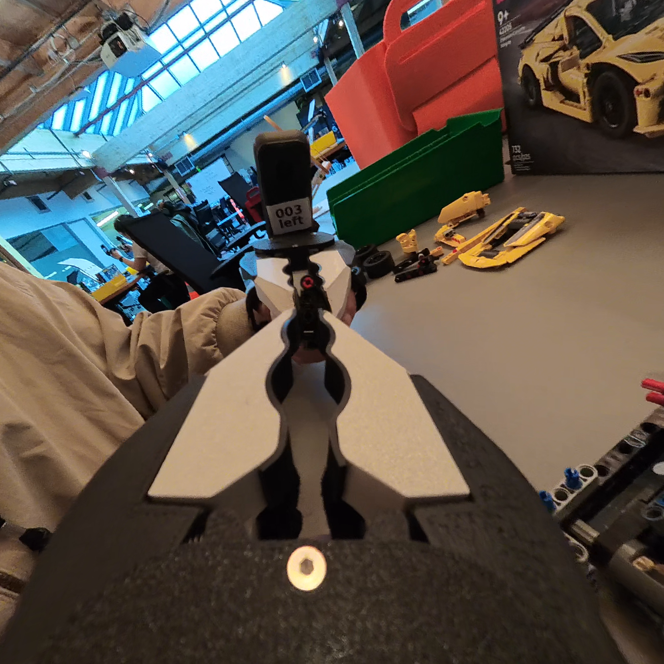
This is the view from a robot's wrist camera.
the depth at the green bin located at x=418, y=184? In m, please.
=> 0.54 m
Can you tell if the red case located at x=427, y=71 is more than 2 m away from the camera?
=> No
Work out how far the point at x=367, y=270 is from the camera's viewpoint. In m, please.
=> 0.49 m
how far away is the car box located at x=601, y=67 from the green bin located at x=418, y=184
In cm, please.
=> 23 cm
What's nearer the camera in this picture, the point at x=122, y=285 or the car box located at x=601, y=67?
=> The car box located at x=601, y=67
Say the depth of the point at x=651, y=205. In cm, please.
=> 33 cm
